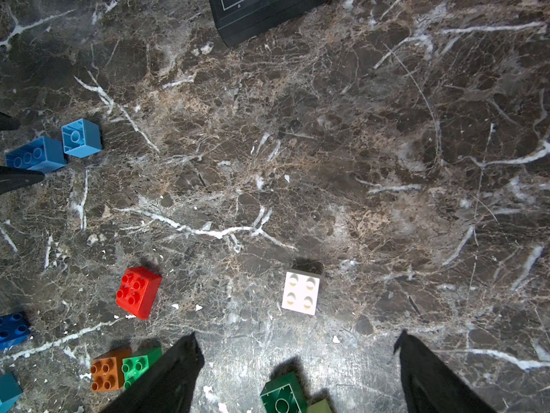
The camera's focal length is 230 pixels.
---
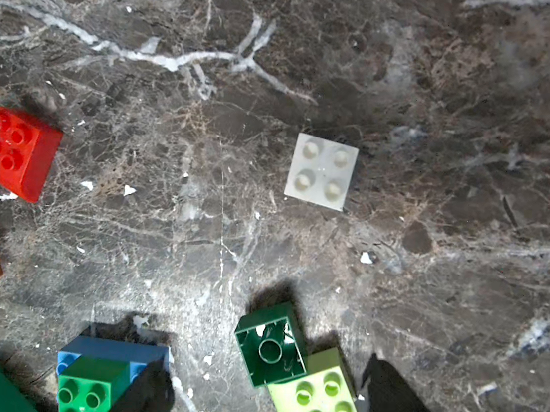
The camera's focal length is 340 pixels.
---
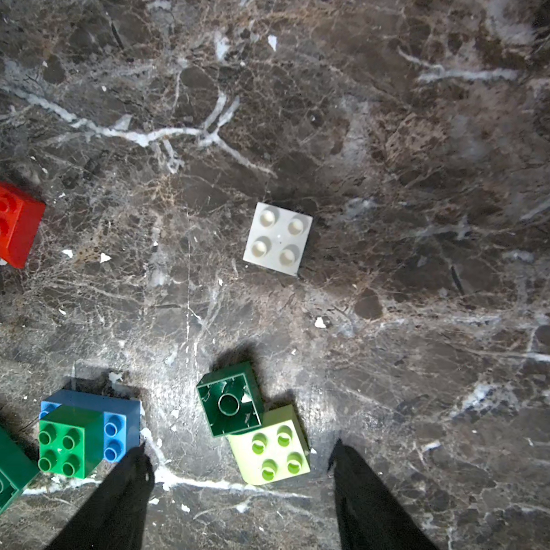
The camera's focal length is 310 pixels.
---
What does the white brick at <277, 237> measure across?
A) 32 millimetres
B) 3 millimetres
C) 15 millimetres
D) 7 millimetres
A
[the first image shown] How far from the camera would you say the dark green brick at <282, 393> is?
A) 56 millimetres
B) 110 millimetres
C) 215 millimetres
C
